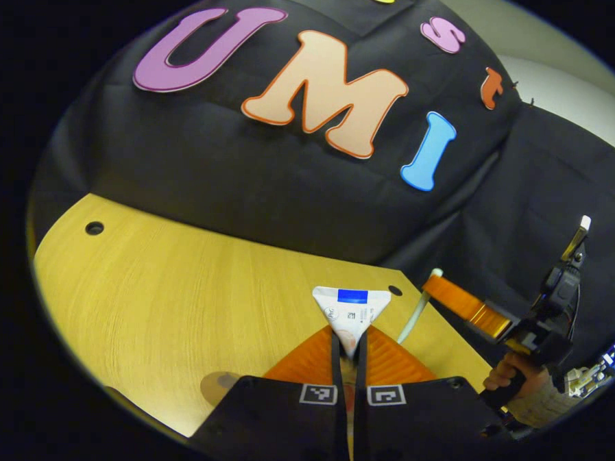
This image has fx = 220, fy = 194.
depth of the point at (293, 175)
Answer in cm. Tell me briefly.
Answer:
Roughly 50.2 cm.
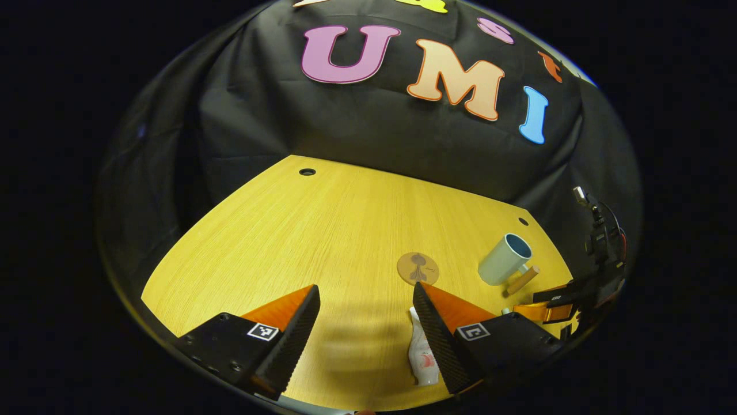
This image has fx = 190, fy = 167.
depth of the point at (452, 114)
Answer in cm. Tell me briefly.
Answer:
Roughly 48.6 cm.
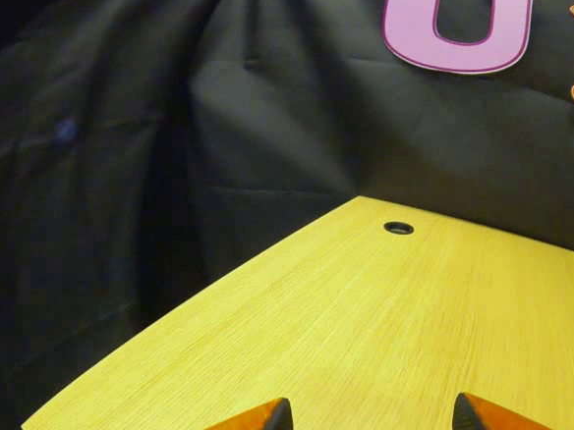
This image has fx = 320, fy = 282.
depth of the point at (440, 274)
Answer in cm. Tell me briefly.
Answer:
Roughly 36.7 cm.
